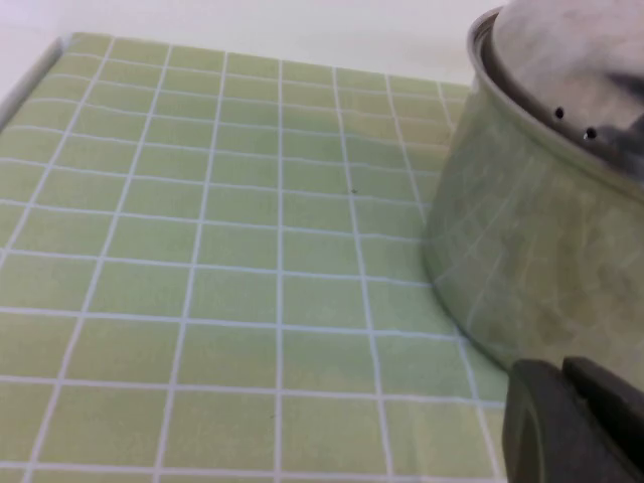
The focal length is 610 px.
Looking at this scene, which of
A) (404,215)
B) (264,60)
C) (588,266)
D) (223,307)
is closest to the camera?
(588,266)

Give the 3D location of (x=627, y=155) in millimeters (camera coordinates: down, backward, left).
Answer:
(-36, -233, -118)

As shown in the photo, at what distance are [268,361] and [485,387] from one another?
0.111 meters

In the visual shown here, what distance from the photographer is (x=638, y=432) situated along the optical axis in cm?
8.5

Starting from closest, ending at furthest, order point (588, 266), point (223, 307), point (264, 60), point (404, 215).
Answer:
point (588, 266) < point (223, 307) < point (404, 215) < point (264, 60)

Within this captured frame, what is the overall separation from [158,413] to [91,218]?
14.4cm

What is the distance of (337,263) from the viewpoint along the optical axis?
1.199ft

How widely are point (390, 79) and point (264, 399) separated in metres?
0.381

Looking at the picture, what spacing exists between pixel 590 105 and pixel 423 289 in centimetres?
14.4

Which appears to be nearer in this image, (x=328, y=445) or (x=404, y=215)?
(x=328, y=445)

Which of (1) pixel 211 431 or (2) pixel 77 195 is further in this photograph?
(2) pixel 77 195

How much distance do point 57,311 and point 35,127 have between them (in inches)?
7.11

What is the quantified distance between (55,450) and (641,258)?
0.246 m

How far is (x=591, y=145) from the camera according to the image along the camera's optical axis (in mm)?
244

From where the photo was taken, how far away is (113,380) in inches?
11.05

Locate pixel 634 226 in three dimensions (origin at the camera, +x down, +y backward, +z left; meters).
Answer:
(-0.009, -0.233, -0.120)

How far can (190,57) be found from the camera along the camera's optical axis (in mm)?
546

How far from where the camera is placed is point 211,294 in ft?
1.085

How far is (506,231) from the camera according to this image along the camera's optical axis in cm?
28.4

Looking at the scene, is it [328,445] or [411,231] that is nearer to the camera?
[328,445]

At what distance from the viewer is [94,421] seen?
26.4 centimetres

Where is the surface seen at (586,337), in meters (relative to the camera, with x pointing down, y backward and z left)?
(0.040, -0.274, -0.120)

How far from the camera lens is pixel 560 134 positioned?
25.4cm
